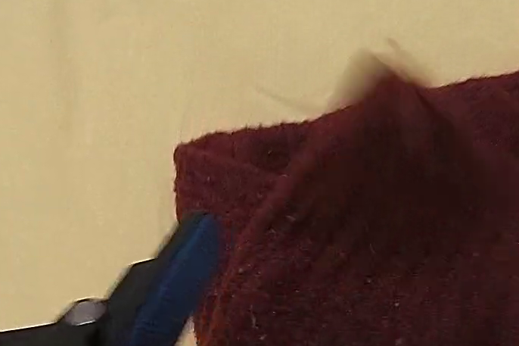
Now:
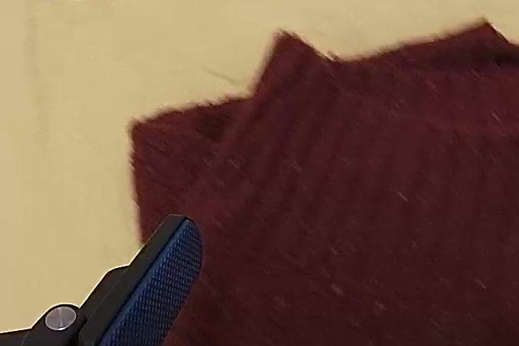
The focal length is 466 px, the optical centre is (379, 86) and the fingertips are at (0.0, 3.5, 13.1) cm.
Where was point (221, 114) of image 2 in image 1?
[273, 141]
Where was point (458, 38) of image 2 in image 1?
out of view
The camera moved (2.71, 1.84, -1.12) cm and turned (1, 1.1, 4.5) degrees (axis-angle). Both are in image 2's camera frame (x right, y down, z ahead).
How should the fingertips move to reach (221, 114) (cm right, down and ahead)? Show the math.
In image 1: (273, 141)
Lens distortion: too large to triangulate
Depth: about 21.3 cm
Right of the camera: about -7.6 cm
Down from the camera: about 1.3 cm
Offset = (right, down, depth) - fingertips = (-7.6, 1.3, 21.3) - (0.0, 3.5, 13.1) = (-7.6, -2.2, 8.2) cm
Between the fingers? no
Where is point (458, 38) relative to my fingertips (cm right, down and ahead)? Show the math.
In image 1: out of view, so can't triangulate
Depth: about 22.9 cm
Right of the camera = (x - centre x) * depth / focal length = (458 - 379) * 22.9 / 466 = 3.9 cm
Down from the camera = (y - centre y) * depth / focal length = (38 - 86) * 22.9 / 466 = -2.4 cm
Offset = (right, down, depth) - fingertips = (3.9, -2.4, 22.9) - (0.0, 3.5, 13.1) = (3.9, -5.9, 9.8) cm
Between the fingers? no
